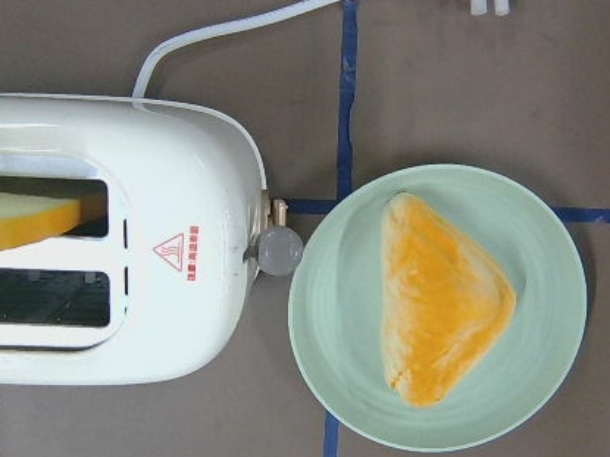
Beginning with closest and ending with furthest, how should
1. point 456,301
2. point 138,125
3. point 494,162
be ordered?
point 138,125
point 456,301
point 494,162

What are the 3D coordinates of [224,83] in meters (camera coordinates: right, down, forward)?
(-0.052, -0.094, 0.448)

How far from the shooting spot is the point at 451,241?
43.1cm

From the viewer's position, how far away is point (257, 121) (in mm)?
452

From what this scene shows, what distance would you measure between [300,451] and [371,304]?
0.123 metres

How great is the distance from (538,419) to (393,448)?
107 millimetres

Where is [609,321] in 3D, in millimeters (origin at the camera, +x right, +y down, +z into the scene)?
(214, 65, 475)

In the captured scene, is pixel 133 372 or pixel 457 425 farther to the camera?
pixel 457 425

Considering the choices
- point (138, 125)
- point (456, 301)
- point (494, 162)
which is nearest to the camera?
point (138, 125)

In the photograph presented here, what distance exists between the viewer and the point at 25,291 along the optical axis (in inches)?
13.62

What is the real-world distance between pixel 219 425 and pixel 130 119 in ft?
0.873

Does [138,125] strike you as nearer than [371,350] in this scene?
Yes

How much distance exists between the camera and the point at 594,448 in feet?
1.614

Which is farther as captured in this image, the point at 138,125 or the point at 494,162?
the point at 494,162

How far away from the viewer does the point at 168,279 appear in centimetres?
30.7

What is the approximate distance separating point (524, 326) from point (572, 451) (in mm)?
109

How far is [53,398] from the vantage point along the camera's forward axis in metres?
0.485

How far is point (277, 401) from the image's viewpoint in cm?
48.6

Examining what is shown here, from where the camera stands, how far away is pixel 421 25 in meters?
0.443

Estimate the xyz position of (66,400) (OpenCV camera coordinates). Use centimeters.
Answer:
(-17.0, 12.3, 48.5)

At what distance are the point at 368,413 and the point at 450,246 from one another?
5.30 inches

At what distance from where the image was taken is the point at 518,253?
459 mm

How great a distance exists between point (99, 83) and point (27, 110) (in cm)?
15.4
